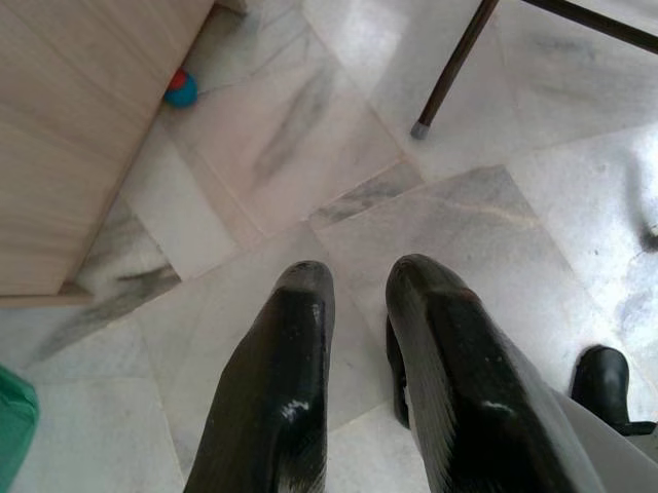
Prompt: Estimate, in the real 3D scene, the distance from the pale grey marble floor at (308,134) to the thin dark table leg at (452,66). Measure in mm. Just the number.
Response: 255

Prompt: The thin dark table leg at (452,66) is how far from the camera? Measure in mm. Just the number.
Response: 618

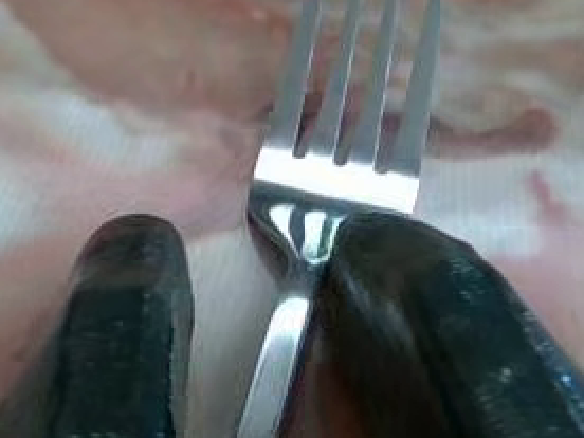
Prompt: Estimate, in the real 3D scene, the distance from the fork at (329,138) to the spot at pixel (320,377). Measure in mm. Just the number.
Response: 43

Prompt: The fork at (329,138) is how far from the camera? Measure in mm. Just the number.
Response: 134

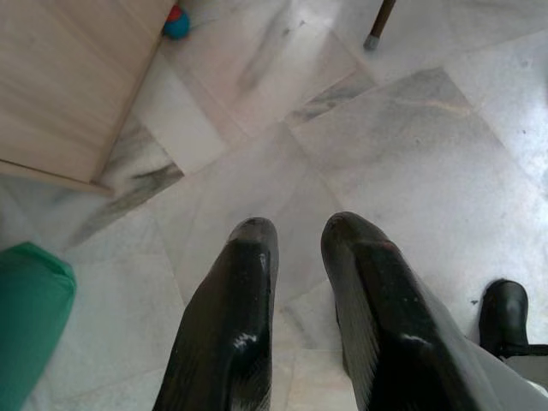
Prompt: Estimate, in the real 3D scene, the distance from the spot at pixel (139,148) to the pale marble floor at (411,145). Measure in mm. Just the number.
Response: 572

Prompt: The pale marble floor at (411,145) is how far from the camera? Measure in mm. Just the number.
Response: 685

